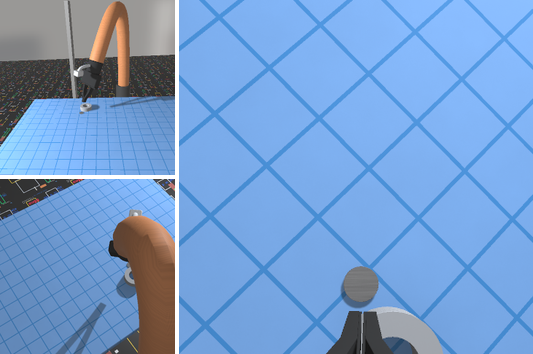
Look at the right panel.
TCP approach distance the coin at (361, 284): 5.8 centimetres
